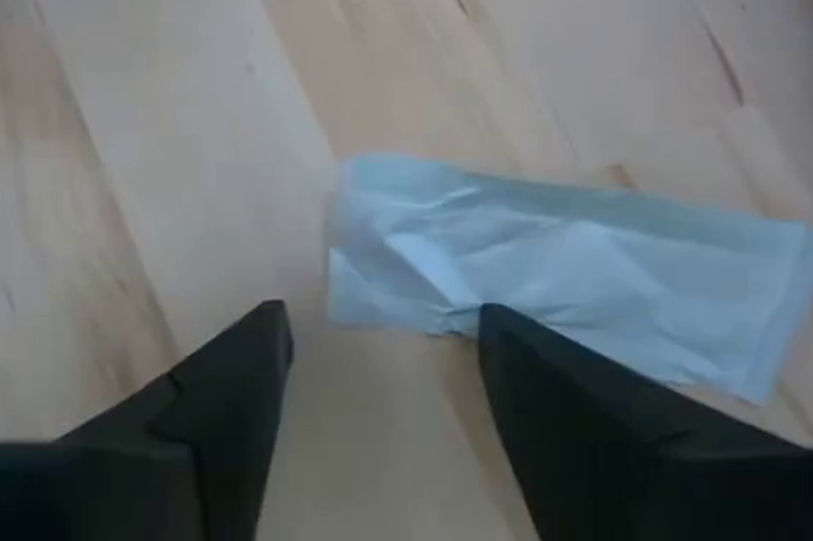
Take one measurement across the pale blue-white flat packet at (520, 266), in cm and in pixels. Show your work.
Physical size ≈ 8.6 cm
Opposite edges: (334, 233), (808, 318)
Size in pixels = √((808 - 334)² + (318 - 233)²) = 482 px
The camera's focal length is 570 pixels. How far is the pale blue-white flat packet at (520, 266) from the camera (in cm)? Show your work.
Distance = focal length × physical size / size in pixels = 570 × 8.6 / 482 = 10.2 cm
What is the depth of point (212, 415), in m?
0.064
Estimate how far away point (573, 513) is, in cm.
7.3
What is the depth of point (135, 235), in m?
0.102
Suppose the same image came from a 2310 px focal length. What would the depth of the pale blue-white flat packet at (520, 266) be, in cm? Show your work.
Distance = focal length × physical size / size in pixels = 2310 × 8.6 / 482 = 41.2 cm
